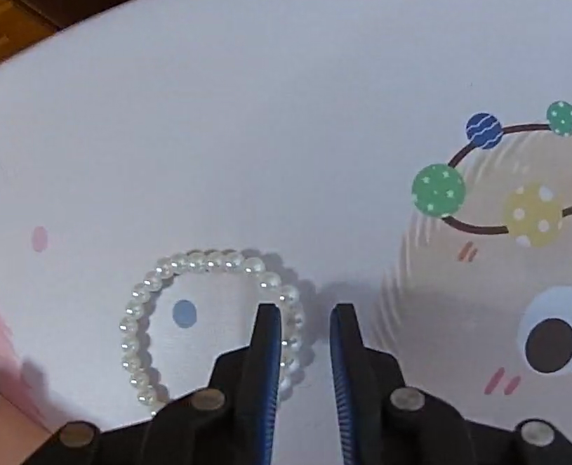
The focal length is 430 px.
Distance of pixel (292, 140) from the lens? (in millimetres)
Roughly 148 mm.

Distance of pixel (210, 166) from the lens? (in millimetres)
Roughly 158 mm.

Distance of pixel (170, 127) from the lens? (in millimetres)
Roughly 165 mm.

Distance of pixel (261, 172) from the lens? (in millimetres)
Roughly 151 mm.

Distance of pixel (57, 48) from the lens? (in millimetres)
Roughly 196 mm.

Distance of pixel (274, 136) from the lens? (in millimetres)
Roughly 151 mm.

Between pixel (170, 127) and pixel (292, 140), what's the distance? (in millimetres)
Roughly 53 mm.

Tell me how far into the scene pixel (442, 388) sits, measured from the camera. (in millimetres)
Roughly 125 mm.

